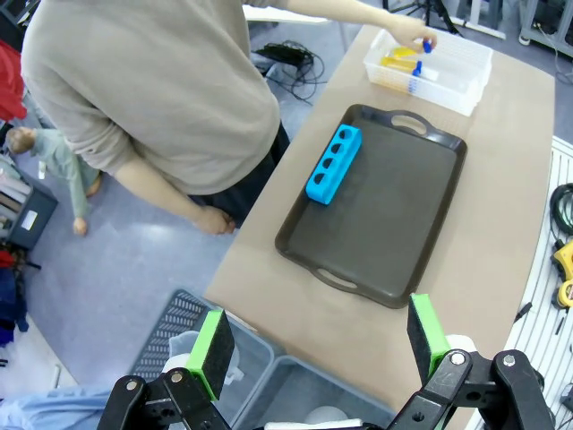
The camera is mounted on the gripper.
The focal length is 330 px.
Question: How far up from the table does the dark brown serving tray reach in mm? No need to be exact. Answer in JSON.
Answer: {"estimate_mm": 17}

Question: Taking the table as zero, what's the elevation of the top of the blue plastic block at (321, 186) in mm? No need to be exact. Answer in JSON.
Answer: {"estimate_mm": 61}

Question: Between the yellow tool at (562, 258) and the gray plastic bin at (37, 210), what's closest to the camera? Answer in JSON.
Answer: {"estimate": "yellow tool"}

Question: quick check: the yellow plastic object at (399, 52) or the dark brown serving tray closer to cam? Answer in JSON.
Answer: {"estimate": "dark brown serving tray"}

